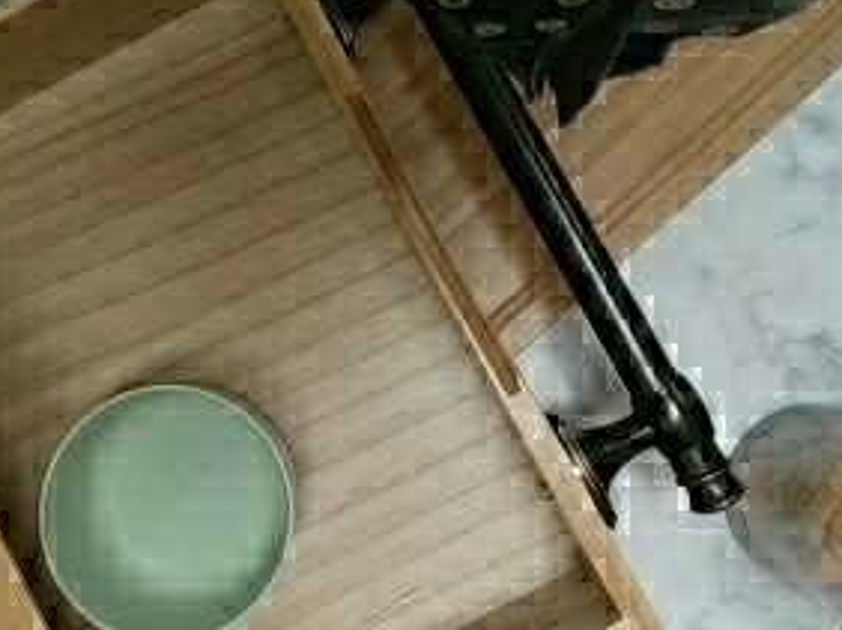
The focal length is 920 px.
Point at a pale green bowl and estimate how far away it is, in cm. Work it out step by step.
Location: (168, 506)
Opposite edges: (40, 507), (294, 507)
Size in the image = 294 - 40 = 254 px
Real size ≈ 11.6 cm
Depth = focal length × real size / size in the image = 920 × 11.6 / 254 = 42.0 cm
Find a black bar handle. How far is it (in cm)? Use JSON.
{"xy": [574, 240], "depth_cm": 39.7}
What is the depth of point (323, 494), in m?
0.453
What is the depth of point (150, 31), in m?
0.466
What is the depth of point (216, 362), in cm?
45.7
